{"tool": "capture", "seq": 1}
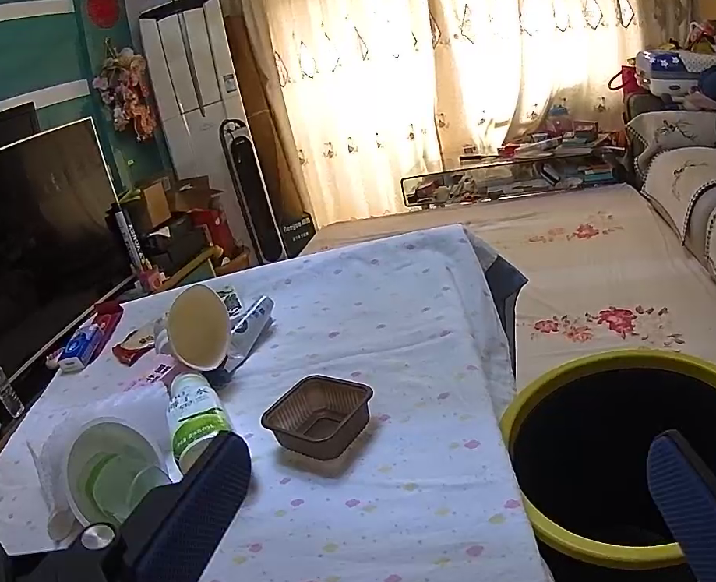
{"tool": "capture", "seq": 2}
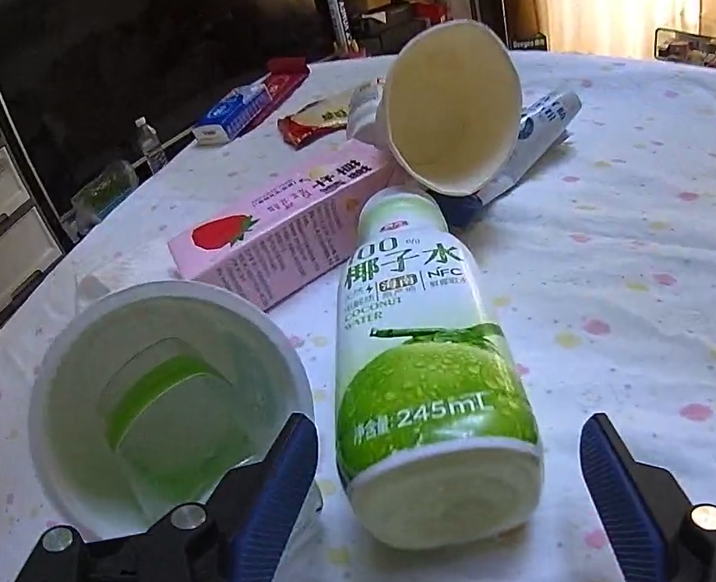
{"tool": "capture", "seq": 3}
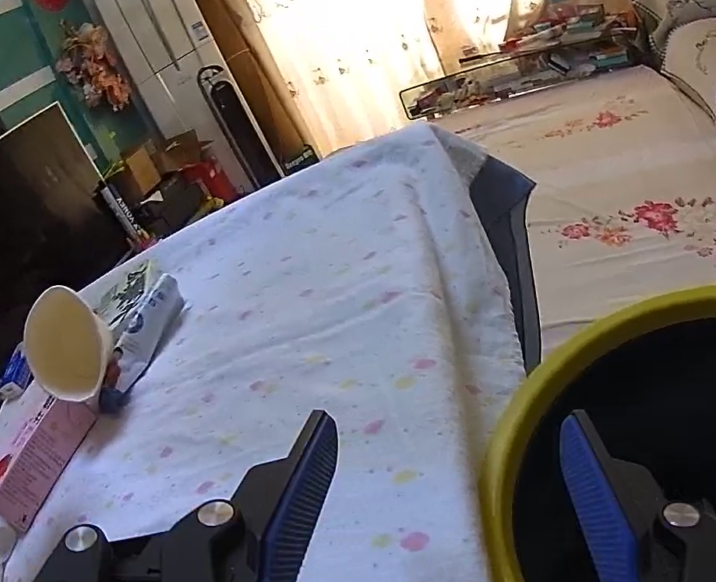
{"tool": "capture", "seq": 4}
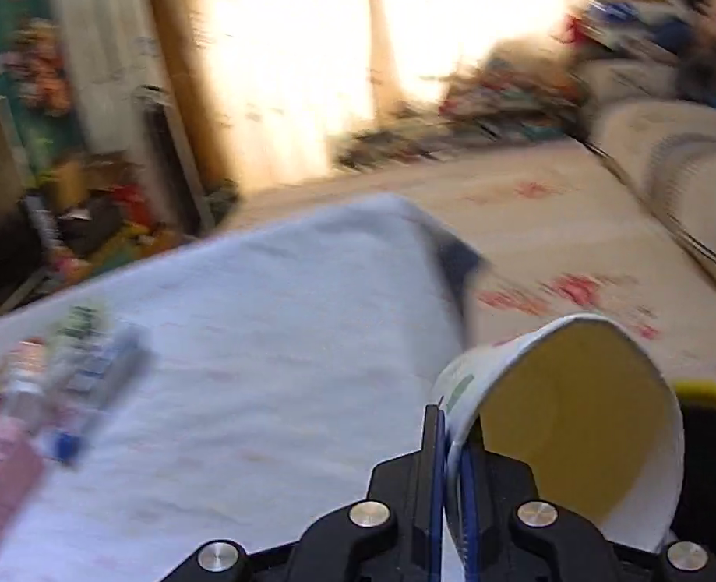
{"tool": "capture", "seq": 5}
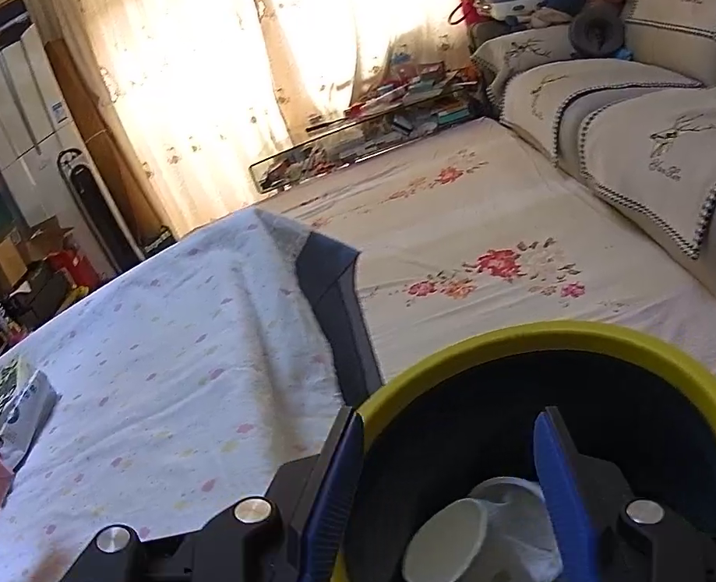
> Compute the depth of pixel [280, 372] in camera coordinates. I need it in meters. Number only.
0.35
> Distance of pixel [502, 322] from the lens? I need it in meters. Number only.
1.02
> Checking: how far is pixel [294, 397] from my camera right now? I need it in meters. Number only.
0.34
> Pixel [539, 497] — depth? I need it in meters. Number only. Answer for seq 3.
0.22
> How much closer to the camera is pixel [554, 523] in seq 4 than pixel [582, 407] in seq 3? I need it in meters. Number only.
0.17
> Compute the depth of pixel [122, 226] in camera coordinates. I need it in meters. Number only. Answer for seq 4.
2.15
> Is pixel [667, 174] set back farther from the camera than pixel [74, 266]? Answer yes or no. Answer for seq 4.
No
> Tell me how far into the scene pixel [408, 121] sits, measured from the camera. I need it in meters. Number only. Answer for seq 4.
2.53
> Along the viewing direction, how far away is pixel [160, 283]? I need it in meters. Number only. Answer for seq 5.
0.45
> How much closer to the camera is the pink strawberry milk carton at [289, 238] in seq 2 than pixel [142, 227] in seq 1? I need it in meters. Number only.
2.00
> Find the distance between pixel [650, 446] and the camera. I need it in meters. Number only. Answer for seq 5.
0.24
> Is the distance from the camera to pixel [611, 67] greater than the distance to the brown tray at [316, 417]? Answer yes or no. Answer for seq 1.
Yes
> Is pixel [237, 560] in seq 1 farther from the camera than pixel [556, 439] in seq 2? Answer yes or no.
Yes
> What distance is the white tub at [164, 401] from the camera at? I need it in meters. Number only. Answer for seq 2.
0.14
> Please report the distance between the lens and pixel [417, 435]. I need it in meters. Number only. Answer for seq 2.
0.10
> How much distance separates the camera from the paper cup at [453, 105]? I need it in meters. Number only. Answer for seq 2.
0.20
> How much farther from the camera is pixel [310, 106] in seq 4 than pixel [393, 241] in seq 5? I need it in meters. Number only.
1.16
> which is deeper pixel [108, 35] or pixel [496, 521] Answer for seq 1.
pixel [108, 35]
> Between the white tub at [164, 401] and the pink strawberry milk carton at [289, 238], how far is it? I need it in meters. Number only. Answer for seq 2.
0.11
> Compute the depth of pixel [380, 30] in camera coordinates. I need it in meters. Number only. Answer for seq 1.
2.62
